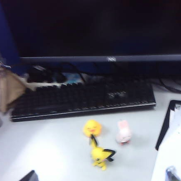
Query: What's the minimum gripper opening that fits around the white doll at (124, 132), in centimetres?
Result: 2.9 centimetres
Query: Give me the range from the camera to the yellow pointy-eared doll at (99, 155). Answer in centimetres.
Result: 36.7 centimetres
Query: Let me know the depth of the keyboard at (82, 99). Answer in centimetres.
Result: 55.0 centimetres
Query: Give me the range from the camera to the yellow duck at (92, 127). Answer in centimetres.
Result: 45.5 centimetres
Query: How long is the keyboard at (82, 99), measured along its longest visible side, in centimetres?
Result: 41.7 centimetres
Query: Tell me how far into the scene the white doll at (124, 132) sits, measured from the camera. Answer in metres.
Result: 0.401 metres
